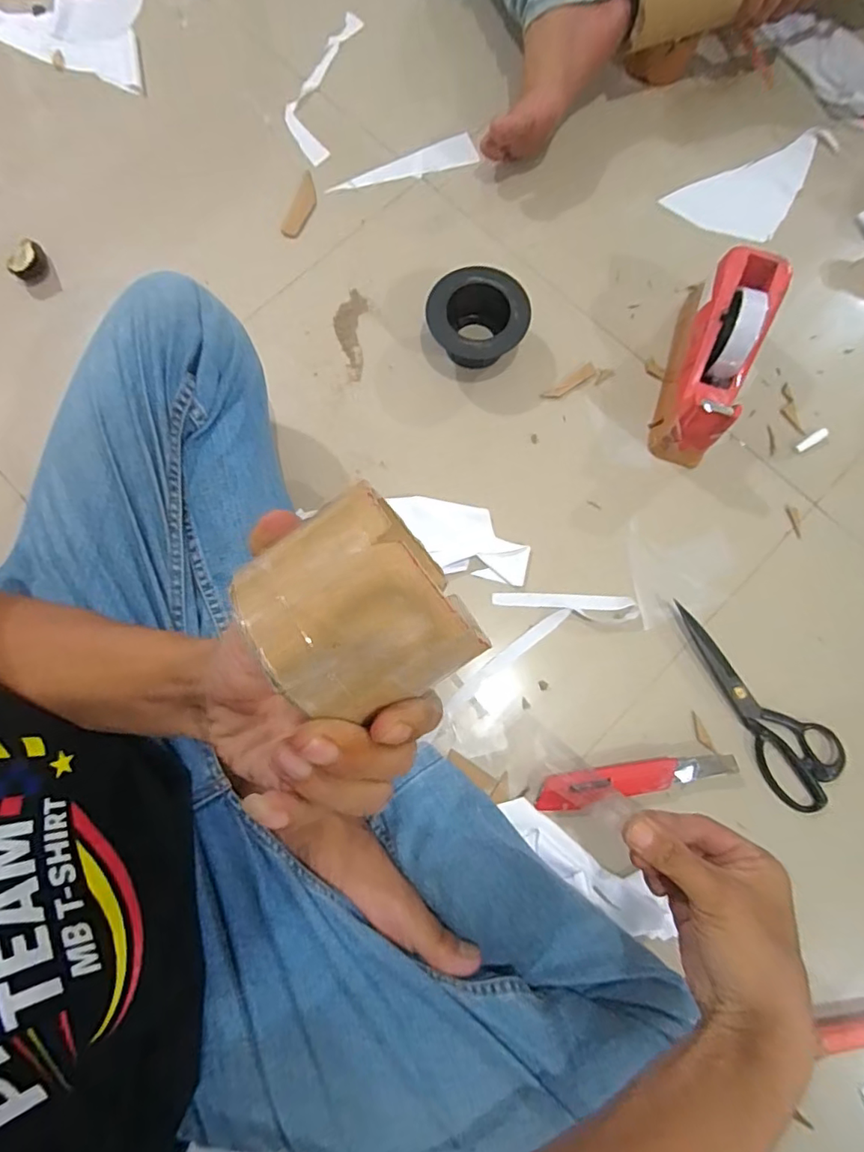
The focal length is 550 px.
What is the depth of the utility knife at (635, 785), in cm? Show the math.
Edges: (536, 798), (735, 761)
Real span across the line of sight: about 18.8 cm
Span in pixels = sqrt((735 - 536)^2 + (798 - 761)^2) = 202 px
Depth = focal length * real span / span in pixels = 550 * 18.8 / 202 = 51.2 cm
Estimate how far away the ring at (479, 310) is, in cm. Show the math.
Edges: (424, 316), (531, 316)
Real span across the line of sight: about 11.6 cm
Span in pixels = 531 - 424 = 107 px
Depth = focal length * real span / span in pixels = 550 * 11.6 / 107 = 59.6 cm
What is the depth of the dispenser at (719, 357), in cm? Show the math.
Edges: (755, 247), (671, 463)
Real span across the line of sight: about 24.0 cm
Span in pixels = sqrt((755 - 671)^2 + (463 - 247)^2) = 232 px
Depth = focal length * real span / span in pixels = 550 * 24.0 / 232 = 56.9 cm
